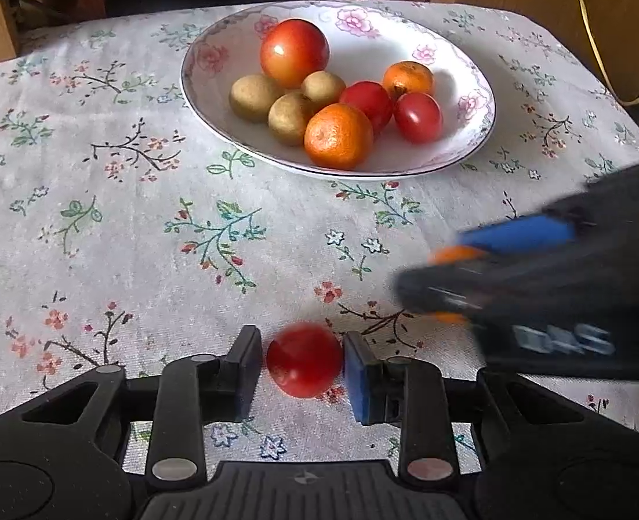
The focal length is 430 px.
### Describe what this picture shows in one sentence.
A black gripper holds a small red tomato over a floral tablecloth, with a plate of fruit and vegetables behind it and another dark gripper or tool blurred at the right.

### What's the z-distance of point (x=500, y=181) from the camera?
236 millimetres.

### I'd like the distance from the camera to the tomato at (x=304, y=360).
139 millimetres.

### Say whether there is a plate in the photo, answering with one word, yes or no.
Yes

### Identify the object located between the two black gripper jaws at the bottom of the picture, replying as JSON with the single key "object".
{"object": "red tomato"}

